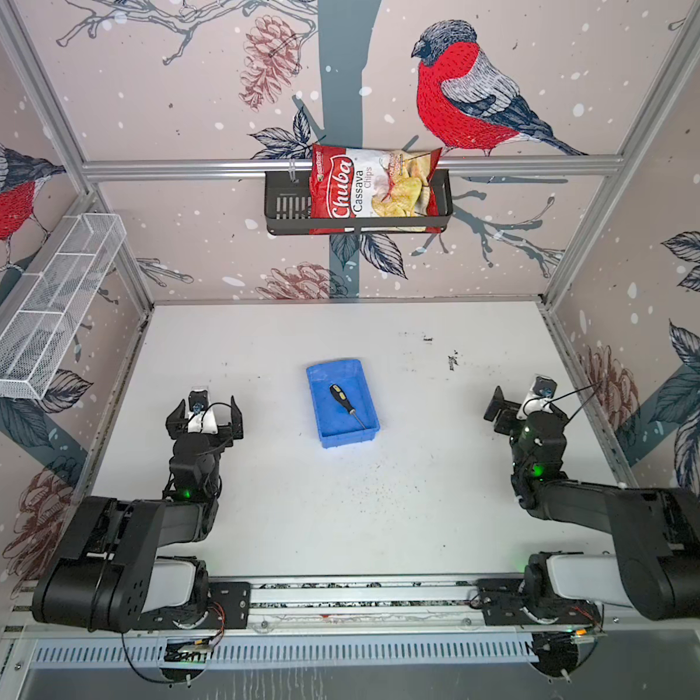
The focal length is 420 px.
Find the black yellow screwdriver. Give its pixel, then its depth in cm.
(335, 389), 101.0 cm
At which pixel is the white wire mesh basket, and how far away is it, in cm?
(27, 356), 71.6 cm
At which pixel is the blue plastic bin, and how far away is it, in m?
(337, 427), 0.983 m
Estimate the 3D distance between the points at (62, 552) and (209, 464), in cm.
26.5
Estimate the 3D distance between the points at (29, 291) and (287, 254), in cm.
60.2
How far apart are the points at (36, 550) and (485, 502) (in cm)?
88.9
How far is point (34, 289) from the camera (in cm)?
76.0
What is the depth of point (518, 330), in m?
1.182
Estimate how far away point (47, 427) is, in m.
0.857
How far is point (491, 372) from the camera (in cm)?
107.6
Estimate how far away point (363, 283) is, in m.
1.243
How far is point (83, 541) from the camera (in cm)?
45.5
